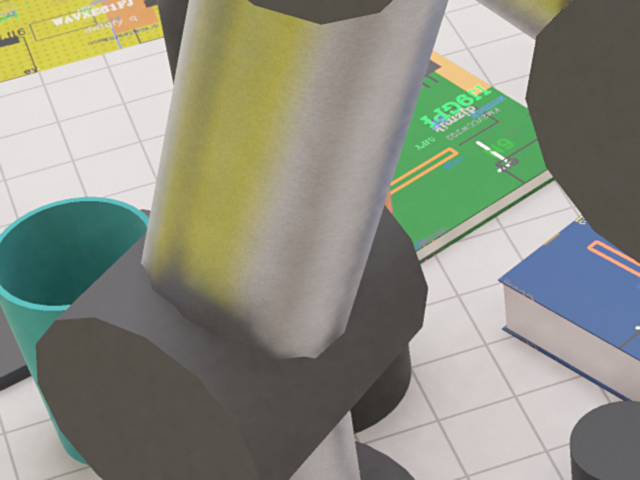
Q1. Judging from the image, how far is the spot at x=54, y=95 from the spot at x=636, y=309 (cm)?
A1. approx. 40.7cm

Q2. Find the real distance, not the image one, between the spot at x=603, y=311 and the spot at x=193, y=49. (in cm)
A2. approx. 37.5cm

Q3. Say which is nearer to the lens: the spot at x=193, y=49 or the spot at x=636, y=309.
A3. the spot at x=193, y=49

